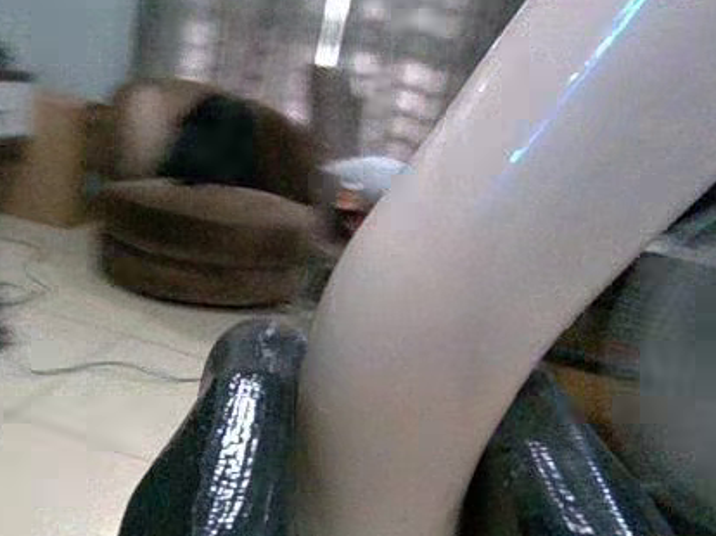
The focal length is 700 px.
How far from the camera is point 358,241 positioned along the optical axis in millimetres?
71

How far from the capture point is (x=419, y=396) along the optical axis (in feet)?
0.213

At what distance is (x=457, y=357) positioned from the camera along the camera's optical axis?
6.4cm

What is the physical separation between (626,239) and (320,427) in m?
0.034

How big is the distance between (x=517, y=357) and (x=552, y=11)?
3.2 cm

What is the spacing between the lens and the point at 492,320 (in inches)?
2.52

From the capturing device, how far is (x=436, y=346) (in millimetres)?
64

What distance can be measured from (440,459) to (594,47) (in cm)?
3.9

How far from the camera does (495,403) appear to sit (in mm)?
66

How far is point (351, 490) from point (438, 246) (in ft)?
0.084

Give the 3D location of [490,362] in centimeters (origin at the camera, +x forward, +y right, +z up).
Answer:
(6.5, 1.2, -0.9)

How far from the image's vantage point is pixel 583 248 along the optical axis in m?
0.064

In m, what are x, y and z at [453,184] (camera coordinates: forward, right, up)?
(0.065, 0.009, 0.008)

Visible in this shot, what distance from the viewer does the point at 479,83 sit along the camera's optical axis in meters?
0.069

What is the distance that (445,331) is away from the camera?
0.064 metres

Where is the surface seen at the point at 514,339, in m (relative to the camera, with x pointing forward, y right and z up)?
(0.065, 0.014, -0.007)
